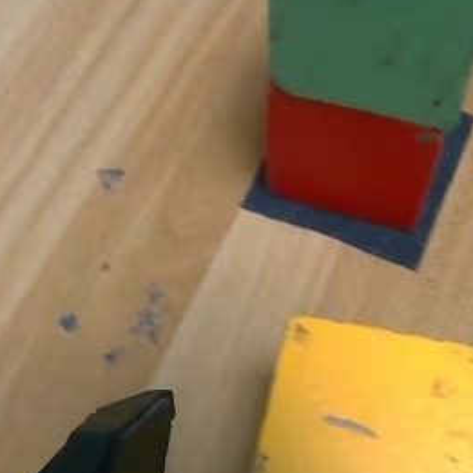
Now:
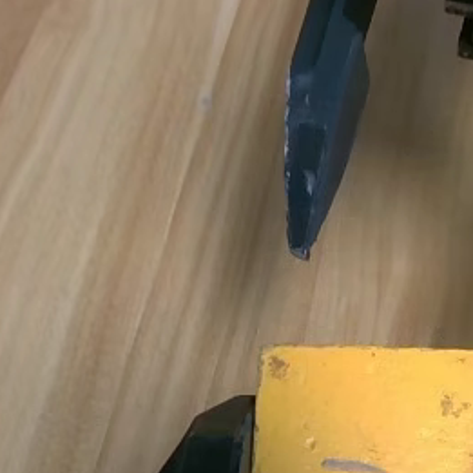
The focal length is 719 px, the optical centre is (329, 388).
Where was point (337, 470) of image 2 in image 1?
moved
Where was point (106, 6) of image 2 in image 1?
out of view
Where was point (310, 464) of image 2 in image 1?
moved
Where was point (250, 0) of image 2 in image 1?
out of view
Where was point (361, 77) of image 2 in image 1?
out of view
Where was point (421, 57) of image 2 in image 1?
out of view
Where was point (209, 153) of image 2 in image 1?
out of view
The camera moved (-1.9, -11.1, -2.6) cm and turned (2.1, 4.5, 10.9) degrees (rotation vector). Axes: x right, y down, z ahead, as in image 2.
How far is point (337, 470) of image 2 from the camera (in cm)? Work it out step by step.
Same point in image 1: it moved, so can't triangulate
Depth by eye ≈ 10.2 cm
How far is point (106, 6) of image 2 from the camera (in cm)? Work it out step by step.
Same point in image 1: out of view, so can't triangulate
Depth by eye ≈ 30.6 cm
